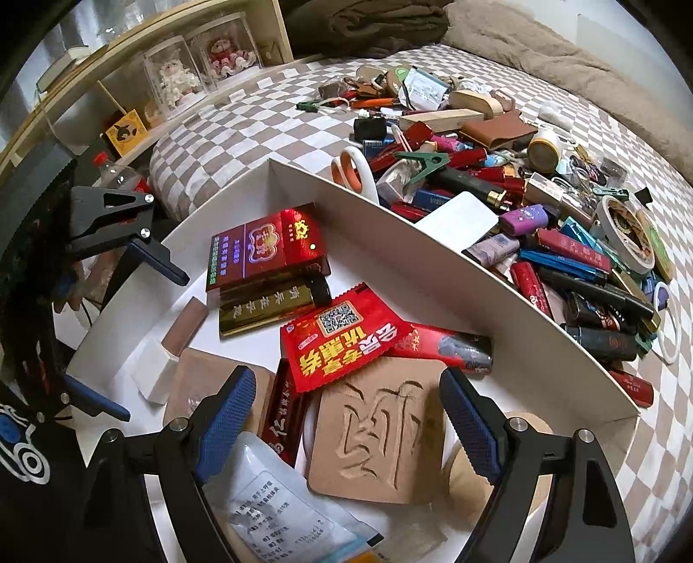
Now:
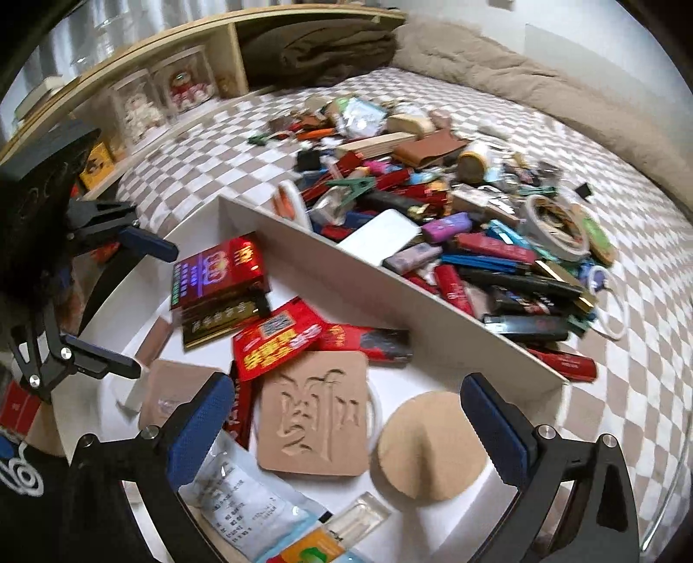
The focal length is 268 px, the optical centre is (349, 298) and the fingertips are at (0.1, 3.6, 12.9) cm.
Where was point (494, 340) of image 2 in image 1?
[578, 355]
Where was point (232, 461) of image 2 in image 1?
[277, 480]
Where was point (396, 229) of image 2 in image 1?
[476, 215]
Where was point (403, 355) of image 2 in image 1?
[484, 366]
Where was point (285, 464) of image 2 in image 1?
[341, 488]
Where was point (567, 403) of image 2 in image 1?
[635, 434]
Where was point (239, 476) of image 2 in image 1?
[284, 498]
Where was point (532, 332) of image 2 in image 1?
[605, 349]
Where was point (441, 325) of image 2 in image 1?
[527, 333]
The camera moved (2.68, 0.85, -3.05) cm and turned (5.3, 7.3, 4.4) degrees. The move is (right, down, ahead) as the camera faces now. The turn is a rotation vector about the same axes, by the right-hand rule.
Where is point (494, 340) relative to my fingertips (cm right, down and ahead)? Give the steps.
Match in image 1: (578, 355)
Lens distortion: too large to triangulate
Estimated depth ≈ 13.5 cm
Right of the camera ≈ 8.3 cm
Down from the camera ≈ 2.4 cm
From the fingertips = (right, down, depth) − fingertips = (8.3, 2.4, 13.5) − (0.1, 3.6, 12.9) = (8.2, -1.2, 0.6) cm
Would the fingertips close on that exact spot? no
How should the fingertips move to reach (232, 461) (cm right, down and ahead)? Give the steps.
Match in image 1: (277, 480)
Lens distortion: large, but it mostly cancels out here
Without the rotation = (277, 480) rotated by (-5.3, -7.3, -4.4) degrees = (249, 535)
Disparity in y = 535 − 461 = 74 px
Pixels from centre = 535 − 298 = 237 px
Depth = (focal length × move down − pixels from centre × move ahead) / disparity = (268 × 0.85 − 237 × (-3.05)) / 74 = (227.8 − (-722.85)) / 74 = 950.65 / 74 = 12.8 cm
Right of the camera ≈ -6.9 cm
Down from the camera ≈ 9.7 cm
From the fingertips = (right, down, depth) − fingertips = (-6.9, 9.7, 12.8) − (0.1, 3.6, 12.9) = (-7.0, 6.1, -0.1) cm
Would the fingertips close on that exact spot? no
